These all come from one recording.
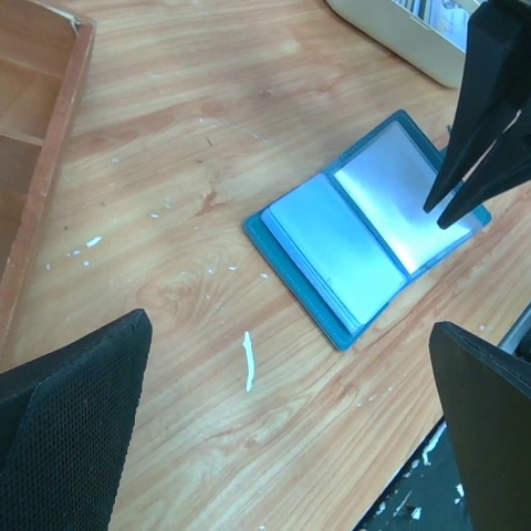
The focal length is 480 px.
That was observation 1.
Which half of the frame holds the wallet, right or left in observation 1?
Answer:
right
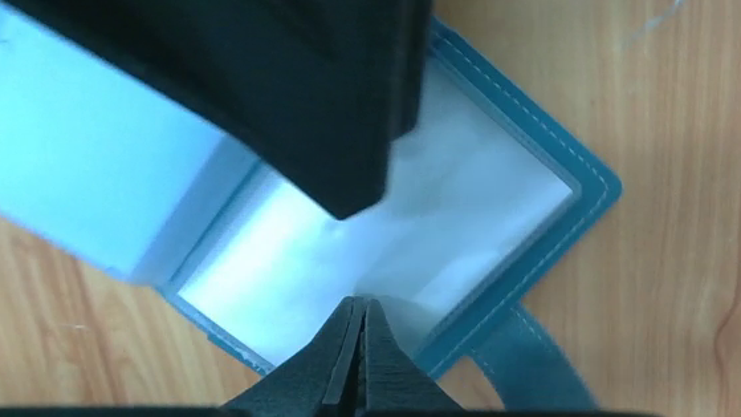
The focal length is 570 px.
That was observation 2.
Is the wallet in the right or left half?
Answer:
left
